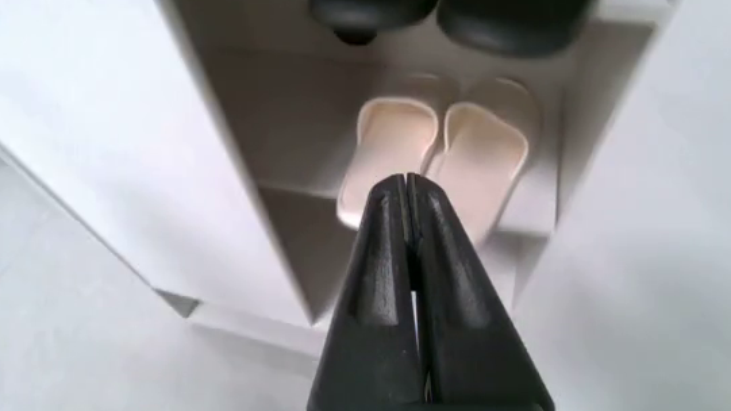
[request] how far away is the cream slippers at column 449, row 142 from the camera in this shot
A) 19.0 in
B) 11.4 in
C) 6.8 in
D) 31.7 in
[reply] A
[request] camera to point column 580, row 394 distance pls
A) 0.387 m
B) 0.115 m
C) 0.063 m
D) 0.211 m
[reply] A
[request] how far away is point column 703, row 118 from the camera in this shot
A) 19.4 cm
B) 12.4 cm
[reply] A
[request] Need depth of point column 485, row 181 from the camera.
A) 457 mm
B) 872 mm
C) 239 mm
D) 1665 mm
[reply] A
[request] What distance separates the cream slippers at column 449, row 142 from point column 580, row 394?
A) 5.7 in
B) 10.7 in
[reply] B
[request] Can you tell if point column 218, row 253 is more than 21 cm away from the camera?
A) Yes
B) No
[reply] A
